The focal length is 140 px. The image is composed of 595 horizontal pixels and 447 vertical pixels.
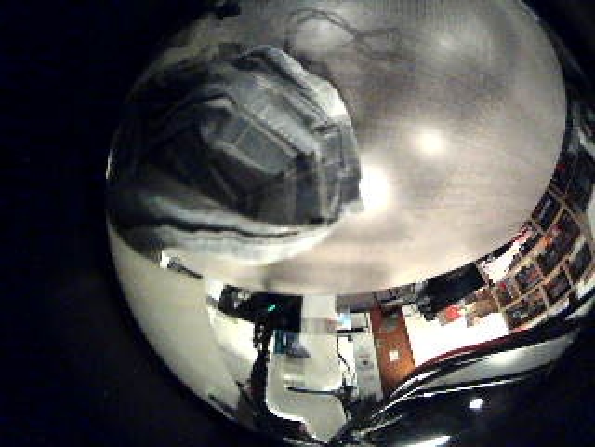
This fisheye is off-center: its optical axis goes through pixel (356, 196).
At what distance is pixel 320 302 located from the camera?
30.4 cm

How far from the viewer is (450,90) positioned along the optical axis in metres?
0.07

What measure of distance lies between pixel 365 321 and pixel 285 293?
458.3 centimetres

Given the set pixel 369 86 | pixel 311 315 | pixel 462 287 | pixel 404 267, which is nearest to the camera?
pixel 369 86

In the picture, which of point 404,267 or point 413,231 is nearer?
point 413,231

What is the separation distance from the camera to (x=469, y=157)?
0.10m

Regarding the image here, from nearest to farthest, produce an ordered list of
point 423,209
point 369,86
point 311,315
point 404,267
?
point 369,86, point 423,209, point 404,267, point 311,315

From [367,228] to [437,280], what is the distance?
9.690 feet

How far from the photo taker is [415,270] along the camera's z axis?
8.44 inches

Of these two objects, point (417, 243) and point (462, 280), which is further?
point (462, 280)

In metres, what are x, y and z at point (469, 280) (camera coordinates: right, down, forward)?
(1.764, 1.304, 1.580)

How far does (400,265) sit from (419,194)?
5.11 inches

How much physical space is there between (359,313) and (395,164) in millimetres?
4806

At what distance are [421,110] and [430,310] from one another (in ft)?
11.15

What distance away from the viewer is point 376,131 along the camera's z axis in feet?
0.27

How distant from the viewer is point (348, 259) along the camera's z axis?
16.6cm

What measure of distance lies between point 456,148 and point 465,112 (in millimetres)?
29

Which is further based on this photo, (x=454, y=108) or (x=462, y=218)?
(x=462, y=218)

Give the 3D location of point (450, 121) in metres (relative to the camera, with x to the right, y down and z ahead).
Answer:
(0.068, -0.054, 0.081)

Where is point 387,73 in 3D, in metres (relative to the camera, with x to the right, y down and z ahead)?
(0.018, -0.071, 0.063)

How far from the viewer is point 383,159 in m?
0.10

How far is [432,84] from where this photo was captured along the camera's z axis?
66 mm

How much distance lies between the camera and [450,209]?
0.436 ft
